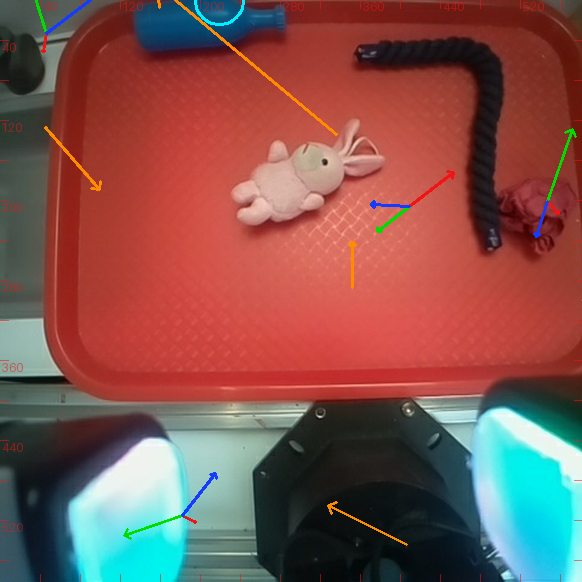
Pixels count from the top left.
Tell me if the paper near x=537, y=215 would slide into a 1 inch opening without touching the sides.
No
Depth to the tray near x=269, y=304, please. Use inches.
~11.4 inches
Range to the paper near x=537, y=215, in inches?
~10.2 inches
